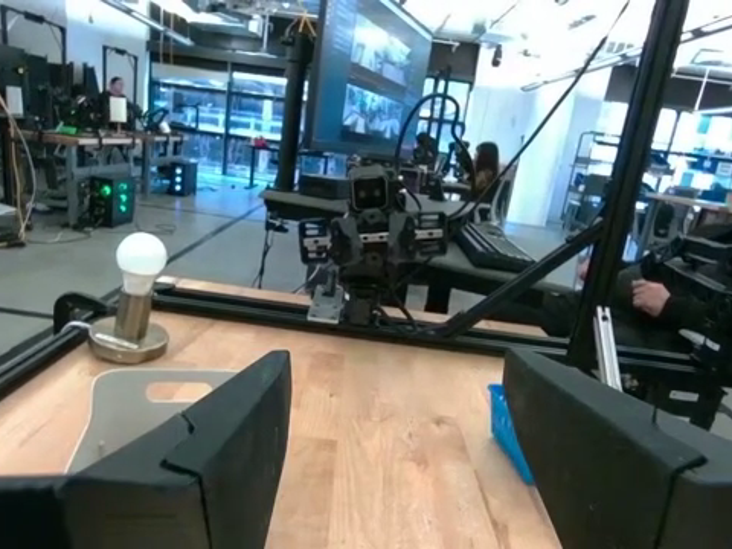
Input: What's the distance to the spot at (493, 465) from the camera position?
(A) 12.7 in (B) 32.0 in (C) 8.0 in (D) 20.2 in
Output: D
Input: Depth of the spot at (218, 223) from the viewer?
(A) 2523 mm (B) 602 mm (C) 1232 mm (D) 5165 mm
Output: D
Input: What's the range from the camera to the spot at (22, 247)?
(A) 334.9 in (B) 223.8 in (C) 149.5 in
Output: C
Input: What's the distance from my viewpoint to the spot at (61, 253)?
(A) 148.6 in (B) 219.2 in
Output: A
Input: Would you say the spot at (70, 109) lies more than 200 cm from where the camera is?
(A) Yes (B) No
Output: A
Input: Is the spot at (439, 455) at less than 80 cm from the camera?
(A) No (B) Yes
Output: B
